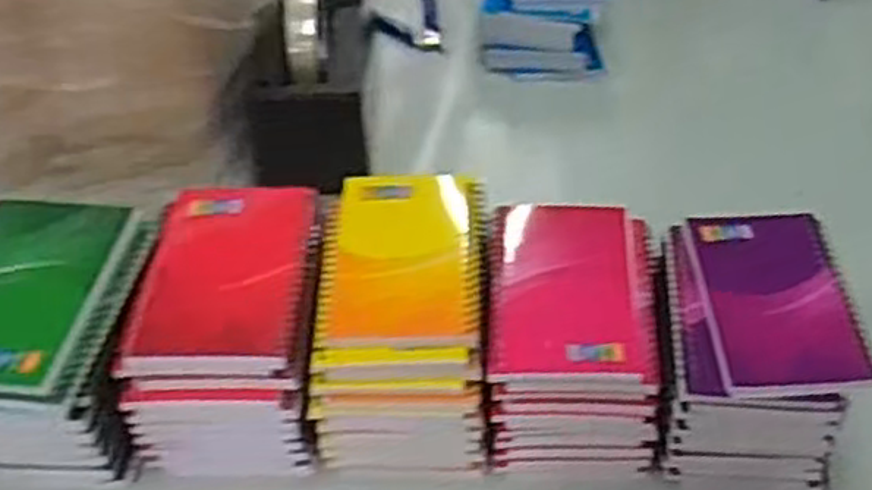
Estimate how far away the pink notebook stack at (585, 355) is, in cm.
58.3
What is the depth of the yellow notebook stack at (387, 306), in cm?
58.3
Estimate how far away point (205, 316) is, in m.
0.527
